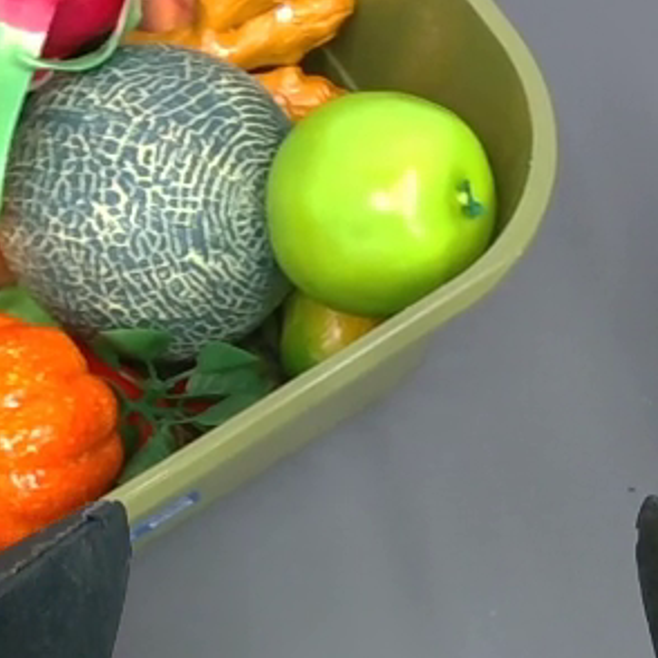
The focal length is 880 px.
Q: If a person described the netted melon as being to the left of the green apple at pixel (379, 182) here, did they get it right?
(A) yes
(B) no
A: (A) yes
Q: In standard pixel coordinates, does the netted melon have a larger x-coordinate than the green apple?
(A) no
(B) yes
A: (A) no
